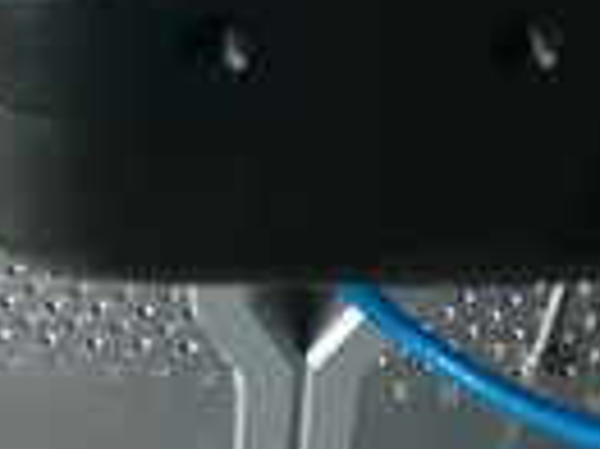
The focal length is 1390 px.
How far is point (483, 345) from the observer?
1.959 ft

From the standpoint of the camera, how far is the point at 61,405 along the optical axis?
0.554 m

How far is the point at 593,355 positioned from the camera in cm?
59.7

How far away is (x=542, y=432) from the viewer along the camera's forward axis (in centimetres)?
56.4

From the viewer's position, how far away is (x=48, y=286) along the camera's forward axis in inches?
23.73

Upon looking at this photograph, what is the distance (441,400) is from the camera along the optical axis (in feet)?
1.878
